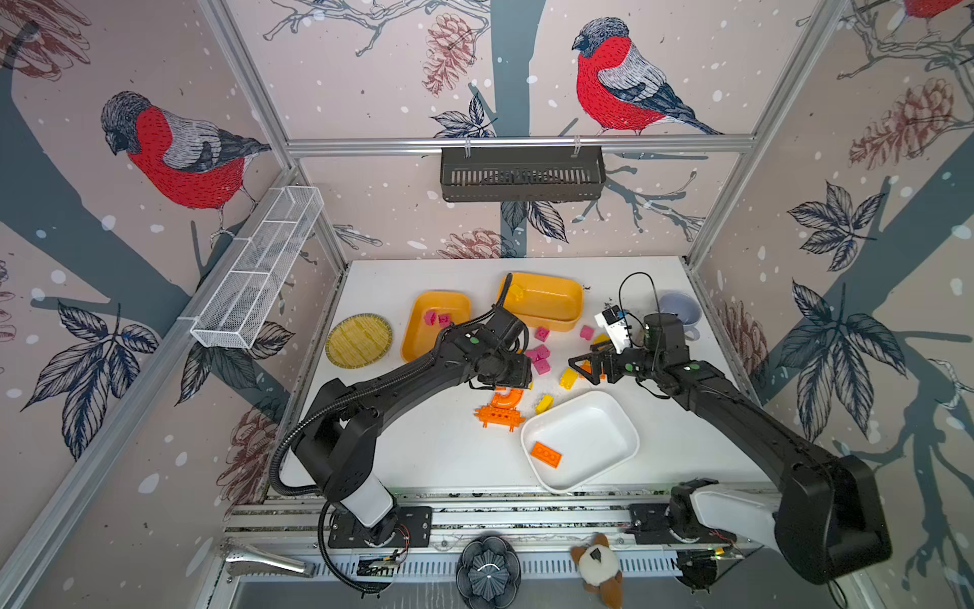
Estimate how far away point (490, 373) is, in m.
0.698
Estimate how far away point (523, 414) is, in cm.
90.2
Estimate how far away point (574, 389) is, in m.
0.950
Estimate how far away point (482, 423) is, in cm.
88.9
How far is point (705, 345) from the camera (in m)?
1.042
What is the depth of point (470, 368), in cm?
59.1
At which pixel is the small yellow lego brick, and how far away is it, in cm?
(545, 404), 90.1 cm
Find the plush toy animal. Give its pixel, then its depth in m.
(597, 563), 0.677 m
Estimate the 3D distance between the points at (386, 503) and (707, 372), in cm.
58.2
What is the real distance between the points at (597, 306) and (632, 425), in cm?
39.3
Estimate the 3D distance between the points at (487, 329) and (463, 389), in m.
0.333
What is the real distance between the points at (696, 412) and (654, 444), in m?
0.307
